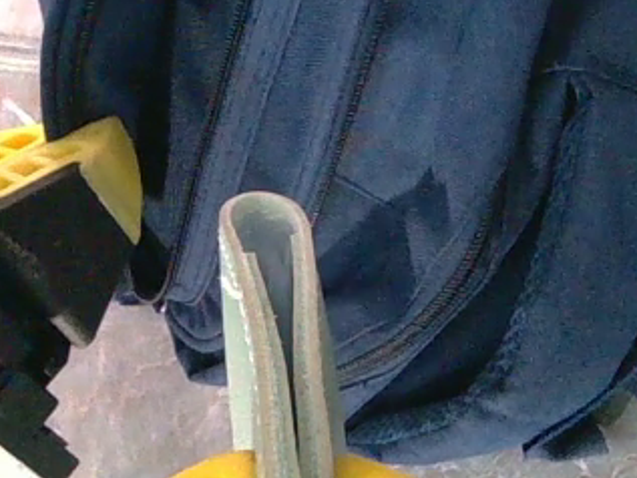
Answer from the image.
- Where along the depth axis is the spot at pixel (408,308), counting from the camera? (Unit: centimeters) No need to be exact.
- about 22cm
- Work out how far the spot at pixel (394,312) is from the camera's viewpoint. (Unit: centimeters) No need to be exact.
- about 22cm
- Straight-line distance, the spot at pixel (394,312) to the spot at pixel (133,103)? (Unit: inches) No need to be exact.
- about 4in
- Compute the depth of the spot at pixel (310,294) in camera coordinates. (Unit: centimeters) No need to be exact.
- about 10cm
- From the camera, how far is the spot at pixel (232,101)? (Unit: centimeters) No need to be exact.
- about 23cm
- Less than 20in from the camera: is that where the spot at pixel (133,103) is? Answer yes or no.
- yes
